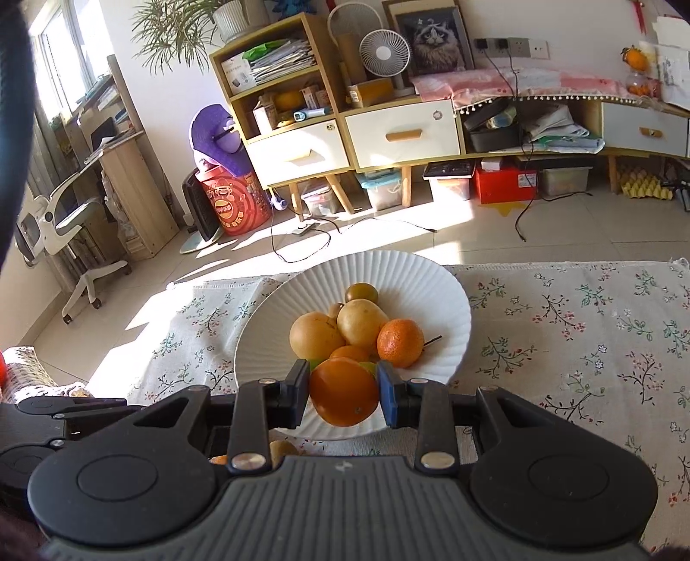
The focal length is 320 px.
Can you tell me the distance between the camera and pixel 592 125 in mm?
728

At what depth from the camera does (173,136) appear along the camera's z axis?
1363 mm

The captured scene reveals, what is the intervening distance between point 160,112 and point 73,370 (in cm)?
131.9

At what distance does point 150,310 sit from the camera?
1.152m

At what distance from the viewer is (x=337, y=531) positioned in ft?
0.121

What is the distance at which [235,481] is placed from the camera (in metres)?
0.047

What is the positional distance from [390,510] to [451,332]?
0.208 metres

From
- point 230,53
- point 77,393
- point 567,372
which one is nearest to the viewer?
point 567,372

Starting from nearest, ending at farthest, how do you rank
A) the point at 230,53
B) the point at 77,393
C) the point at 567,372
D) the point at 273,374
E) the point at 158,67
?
the point at 567,372
the point at 273,374
the point at 77,393
the point at 230,53
the point at 158,67

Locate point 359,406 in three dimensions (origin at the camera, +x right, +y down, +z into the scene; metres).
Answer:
(0.007, 0.048, 0.131)

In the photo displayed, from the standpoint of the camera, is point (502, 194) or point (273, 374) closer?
point (273, 374)

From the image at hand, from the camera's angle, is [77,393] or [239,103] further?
[239,103]

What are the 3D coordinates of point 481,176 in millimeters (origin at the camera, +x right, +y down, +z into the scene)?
(473, -396, 968)

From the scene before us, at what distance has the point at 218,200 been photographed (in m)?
1.309

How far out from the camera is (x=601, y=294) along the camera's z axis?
0.798 feet

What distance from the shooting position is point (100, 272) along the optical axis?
58.74 inches

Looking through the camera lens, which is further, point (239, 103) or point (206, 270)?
point (206, 270)

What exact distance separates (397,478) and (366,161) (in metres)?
1.104

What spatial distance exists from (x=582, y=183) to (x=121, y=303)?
6.807ft

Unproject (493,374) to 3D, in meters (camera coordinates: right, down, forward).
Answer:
(0.121, 0.065, 0.229)

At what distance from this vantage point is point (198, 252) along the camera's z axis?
4.642 ft

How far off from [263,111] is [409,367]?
109.6 cm

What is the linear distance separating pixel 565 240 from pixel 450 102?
0.548 m
